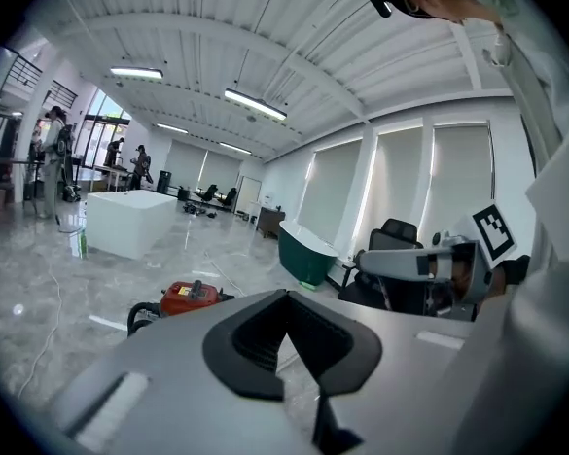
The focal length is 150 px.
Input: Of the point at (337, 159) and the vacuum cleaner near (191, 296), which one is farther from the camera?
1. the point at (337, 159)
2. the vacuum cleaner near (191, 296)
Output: 1. the point at (337, 159)
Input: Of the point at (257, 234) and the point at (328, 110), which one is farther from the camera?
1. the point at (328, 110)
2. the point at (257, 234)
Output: 2. the point at (257, 234)
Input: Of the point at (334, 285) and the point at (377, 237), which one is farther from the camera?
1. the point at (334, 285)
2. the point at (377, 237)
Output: 1. the point at (334, 285)
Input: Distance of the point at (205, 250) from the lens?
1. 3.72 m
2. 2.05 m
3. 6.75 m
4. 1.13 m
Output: 2. 2.05 m
